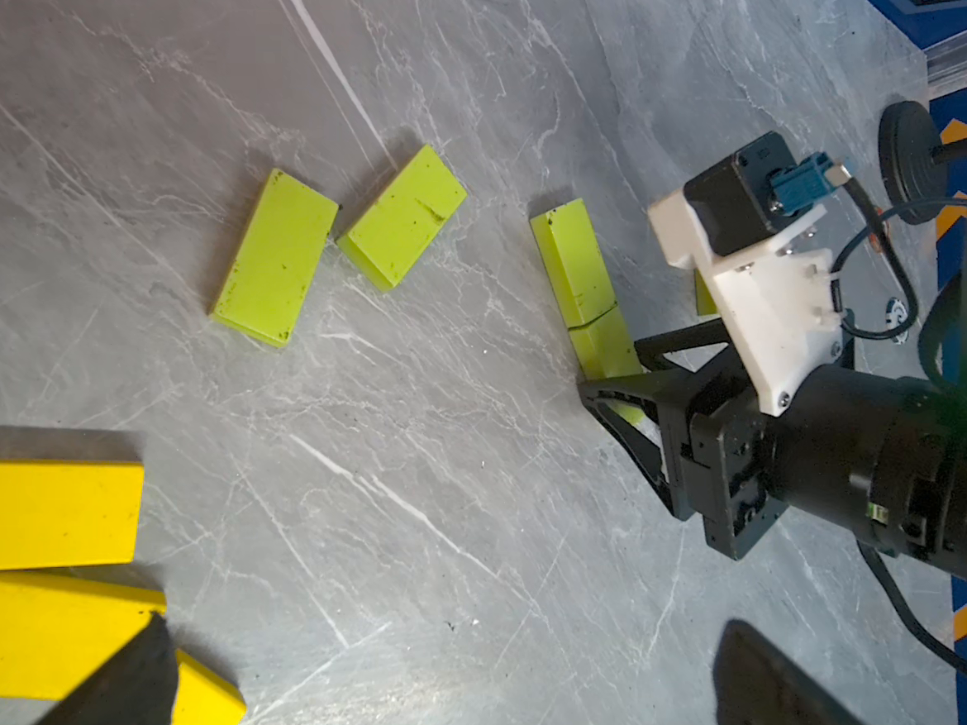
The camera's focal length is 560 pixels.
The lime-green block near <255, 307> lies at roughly 0.211m from the camera.
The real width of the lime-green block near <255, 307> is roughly 0.028m.
